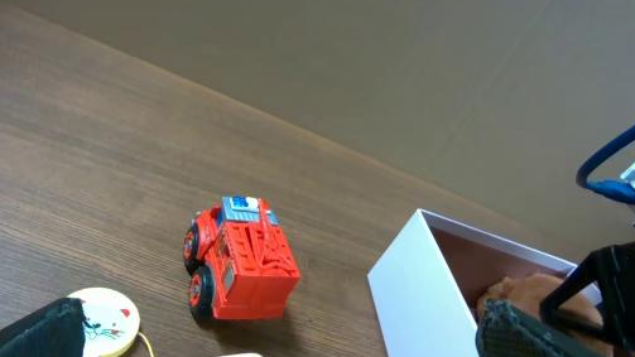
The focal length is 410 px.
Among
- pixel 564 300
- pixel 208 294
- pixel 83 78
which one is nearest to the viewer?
pixel 208 294

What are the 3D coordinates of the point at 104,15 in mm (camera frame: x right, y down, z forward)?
(-298, -228, 545)

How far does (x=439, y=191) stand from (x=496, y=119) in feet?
0.453

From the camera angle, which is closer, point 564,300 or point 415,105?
point 564,300

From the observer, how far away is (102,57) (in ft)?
1.745

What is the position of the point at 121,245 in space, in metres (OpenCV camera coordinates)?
(-0.150, 0.051, 0.302)

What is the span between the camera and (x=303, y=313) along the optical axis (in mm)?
334

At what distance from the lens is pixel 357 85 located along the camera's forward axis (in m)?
0.599

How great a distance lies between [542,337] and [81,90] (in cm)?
49.7

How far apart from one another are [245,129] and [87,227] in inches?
11.03

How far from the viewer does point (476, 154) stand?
0.658 metres

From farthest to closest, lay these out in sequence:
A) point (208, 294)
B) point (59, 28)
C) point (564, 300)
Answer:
point (59, 28) → point (564, 300) → point (208, 294)

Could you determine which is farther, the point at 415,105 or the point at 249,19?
the point at 415,105

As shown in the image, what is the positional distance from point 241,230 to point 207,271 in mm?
39

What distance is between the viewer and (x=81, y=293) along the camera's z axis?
0.246 m

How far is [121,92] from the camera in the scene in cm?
47.9

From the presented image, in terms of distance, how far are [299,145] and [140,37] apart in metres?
0.275

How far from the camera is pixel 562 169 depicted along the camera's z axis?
670 mm

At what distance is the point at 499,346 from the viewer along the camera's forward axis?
0.090 meters

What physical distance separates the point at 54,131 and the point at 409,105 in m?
0.460

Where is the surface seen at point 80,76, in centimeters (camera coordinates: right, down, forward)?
(-28.5, -12.3, 46.8)

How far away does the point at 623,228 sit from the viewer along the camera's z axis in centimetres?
73.1

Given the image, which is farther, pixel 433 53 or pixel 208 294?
pixel 433 53
